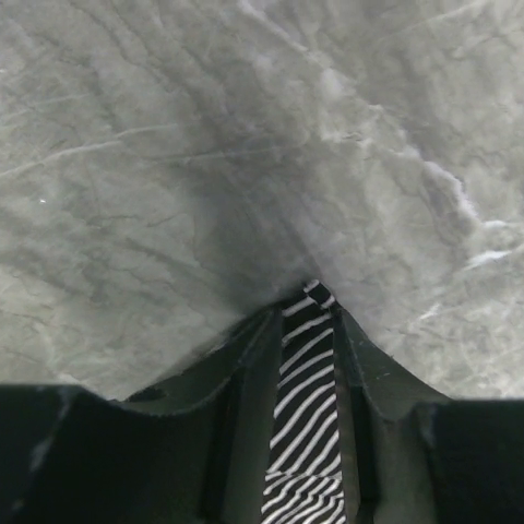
I want to know how far the striped cloth at (304, 493) is from the camera.
[a] 0.130 meters
[b] 0.334 meters
[c] 0.535 meters
[d] 0.208 meters
[d] 0.208 meters
How far apart sideways are the gripper tips and the striped cloth at (304, 493), and in what direction?
0.003 meters left.
